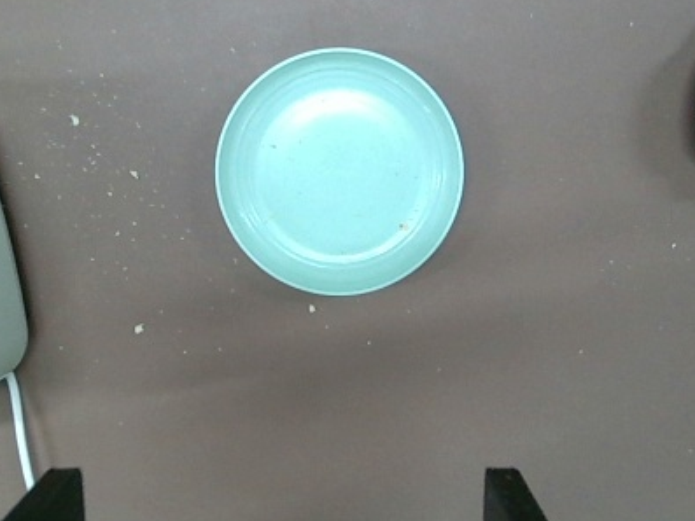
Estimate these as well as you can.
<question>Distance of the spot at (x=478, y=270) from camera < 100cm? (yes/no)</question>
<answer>yes</answer>
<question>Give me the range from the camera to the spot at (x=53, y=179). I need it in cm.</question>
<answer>55.6cm</answer>
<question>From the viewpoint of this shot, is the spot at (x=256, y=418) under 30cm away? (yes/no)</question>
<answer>no</answer>
